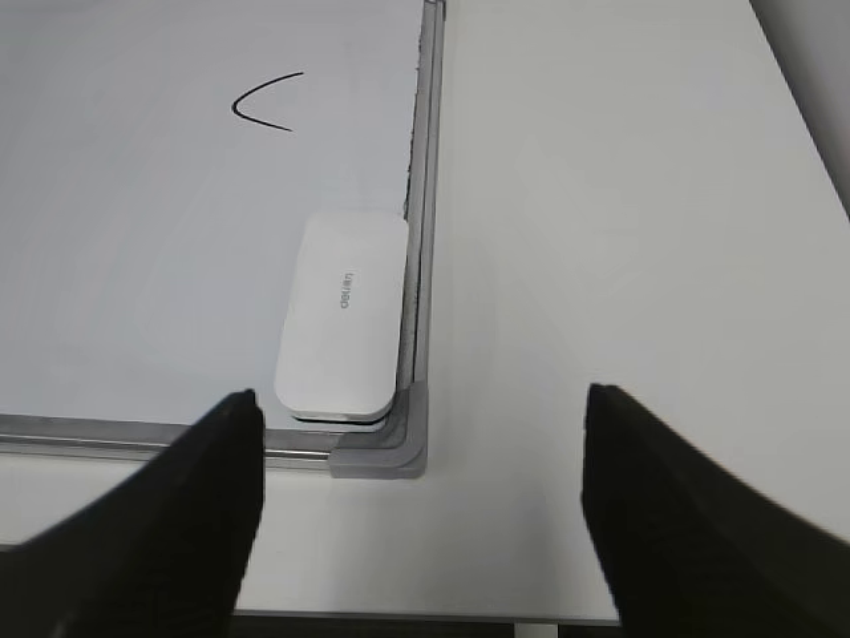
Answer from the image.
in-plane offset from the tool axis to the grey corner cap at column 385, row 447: left by 1.5 centimetres; down by 12.6 centimetres
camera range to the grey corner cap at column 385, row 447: 31.7 centimetres
